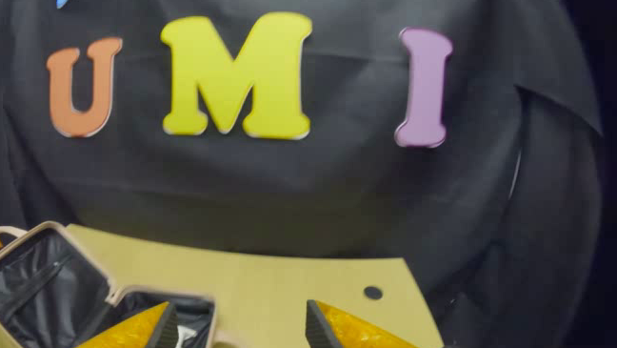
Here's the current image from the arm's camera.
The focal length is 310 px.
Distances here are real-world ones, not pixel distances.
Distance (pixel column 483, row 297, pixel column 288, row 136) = 38.8 inches
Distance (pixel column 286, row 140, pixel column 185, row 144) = 10.8 inches
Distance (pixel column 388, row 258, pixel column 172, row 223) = 26.5 inches
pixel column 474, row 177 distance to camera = 33.6 inches
